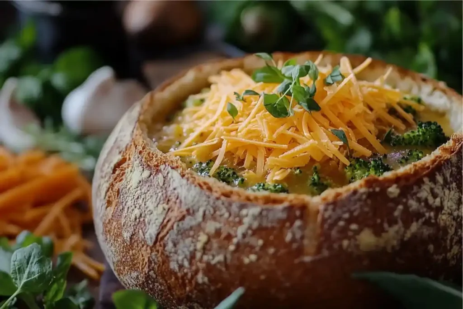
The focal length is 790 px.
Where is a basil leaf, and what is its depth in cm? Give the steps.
Position in the image: (31, 269)
Opposite edges: (25, 247), (36, 292)
Apparent span = √((36 − 25)² + (292 − 247)²) = 46 px
Physical span ≈ 1.5 cm
Depth = focal length × physical span / apparent span = 790 × 1.5 / 46 = 25.8 cm
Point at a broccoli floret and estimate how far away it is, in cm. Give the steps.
Position in the image: (421, 136)
Opposite edges: (386, 140), (443, 133)
Apparent span = √((443 − 386)² + (140 − 133)²) = 57 px
Physical span ≈ 2.0 cm
Depth = focal length × physical span / apparent span = 790 × 2.0 / 57 = 27.7 cm
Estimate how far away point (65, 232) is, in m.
0.352
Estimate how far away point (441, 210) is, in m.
0.244
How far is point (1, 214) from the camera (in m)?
0.350
